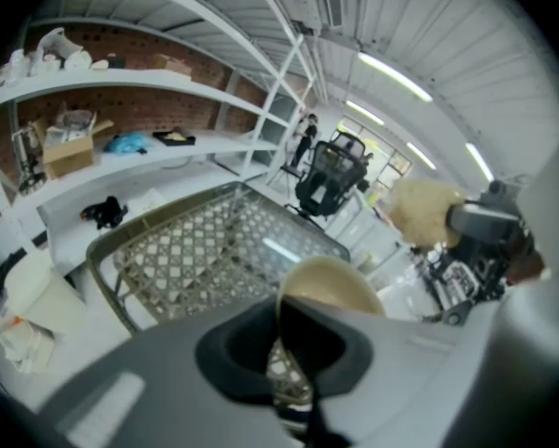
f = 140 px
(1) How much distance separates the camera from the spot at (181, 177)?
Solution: 117.0 cm, roughly.
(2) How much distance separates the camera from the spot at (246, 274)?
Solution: 32.8 cm, roughly.
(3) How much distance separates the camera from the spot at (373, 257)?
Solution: 152.9 cm, roughly.
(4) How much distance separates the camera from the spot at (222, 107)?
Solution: 134.3 cm, roughly.
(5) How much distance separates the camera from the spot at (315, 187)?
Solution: 131.3 cm, roughly.
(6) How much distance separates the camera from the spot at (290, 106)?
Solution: 190.9 cm, roughly.
